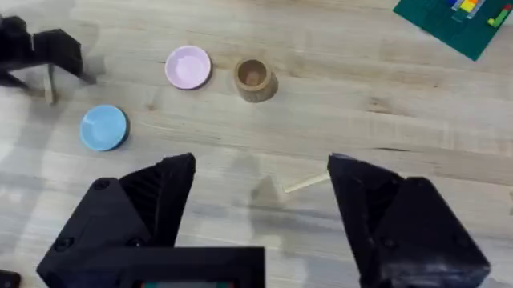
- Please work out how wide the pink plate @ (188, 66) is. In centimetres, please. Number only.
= 8.2
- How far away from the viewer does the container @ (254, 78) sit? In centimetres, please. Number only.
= 47.7
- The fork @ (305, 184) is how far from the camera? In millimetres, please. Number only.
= 462
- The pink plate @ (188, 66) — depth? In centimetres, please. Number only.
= 50.7
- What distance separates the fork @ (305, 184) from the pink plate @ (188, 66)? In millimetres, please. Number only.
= 282
